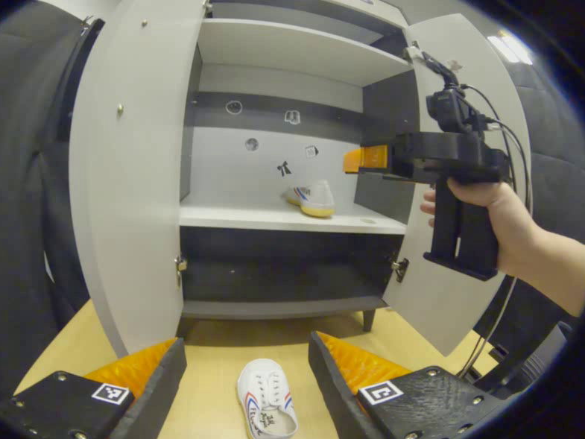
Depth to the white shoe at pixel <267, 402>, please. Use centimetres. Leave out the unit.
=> 26.6
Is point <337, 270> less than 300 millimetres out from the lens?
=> No.
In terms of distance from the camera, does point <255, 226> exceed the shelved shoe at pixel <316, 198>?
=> No.
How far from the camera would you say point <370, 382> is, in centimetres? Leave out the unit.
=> 8.3
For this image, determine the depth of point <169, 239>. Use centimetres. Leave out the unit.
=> 31.6
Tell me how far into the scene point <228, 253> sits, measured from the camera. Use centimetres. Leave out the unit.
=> 63.8
